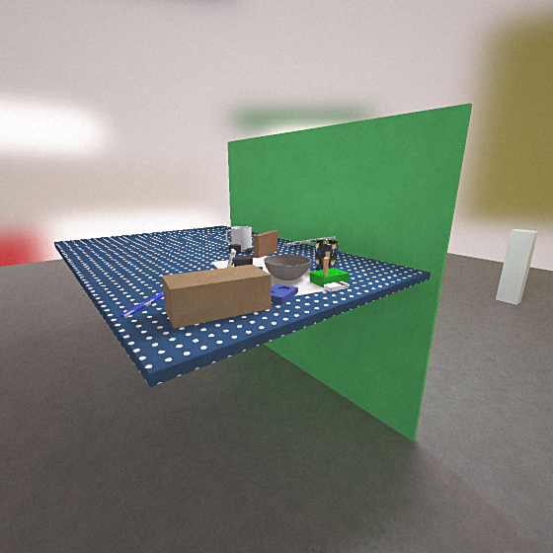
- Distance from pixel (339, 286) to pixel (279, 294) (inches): 7.7 in
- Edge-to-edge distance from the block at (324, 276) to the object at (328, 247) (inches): 1.5 in
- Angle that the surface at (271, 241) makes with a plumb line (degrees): 0 deg
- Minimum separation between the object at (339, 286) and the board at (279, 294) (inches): 3.4 in
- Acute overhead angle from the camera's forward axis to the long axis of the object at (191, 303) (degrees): 62 deg
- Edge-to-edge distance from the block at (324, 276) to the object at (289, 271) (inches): 0.5 in
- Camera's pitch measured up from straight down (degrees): 73 deg
